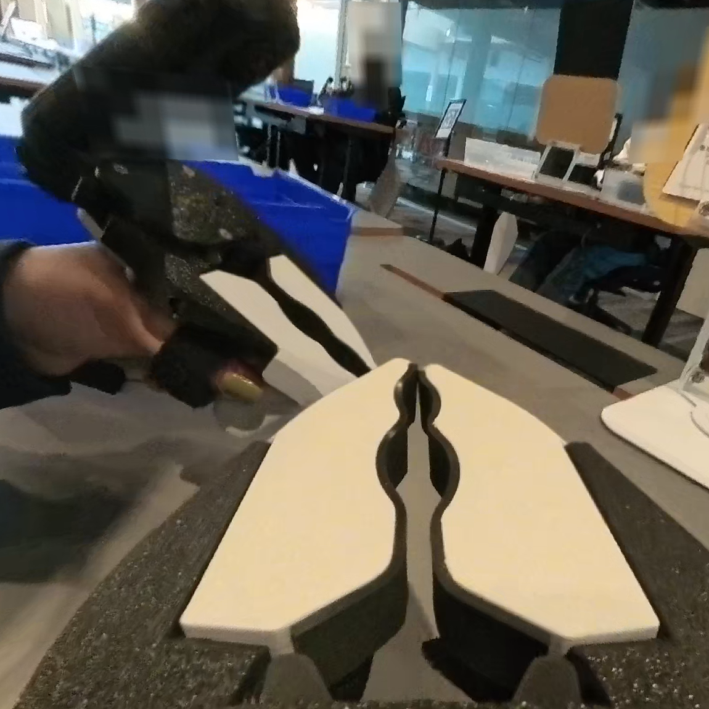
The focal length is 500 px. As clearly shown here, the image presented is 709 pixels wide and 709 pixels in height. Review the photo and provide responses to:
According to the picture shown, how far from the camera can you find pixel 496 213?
100.08 inches

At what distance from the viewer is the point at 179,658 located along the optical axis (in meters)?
0.060

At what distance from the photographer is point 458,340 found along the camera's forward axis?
1.629 feet

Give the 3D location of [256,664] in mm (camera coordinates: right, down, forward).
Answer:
(-11, 37, 58)

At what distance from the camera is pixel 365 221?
90.7 centimetres

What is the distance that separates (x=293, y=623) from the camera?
62mm

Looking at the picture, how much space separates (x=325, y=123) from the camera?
3.396 metres

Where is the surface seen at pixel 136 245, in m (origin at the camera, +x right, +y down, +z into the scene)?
(-0.074, -0.037, 0.196)

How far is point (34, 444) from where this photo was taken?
0.934ft

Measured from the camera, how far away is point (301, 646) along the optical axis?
0.060 meters

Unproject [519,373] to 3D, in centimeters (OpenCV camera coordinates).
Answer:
(15.7, 2.0, 44.1)

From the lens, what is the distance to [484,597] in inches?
2.43
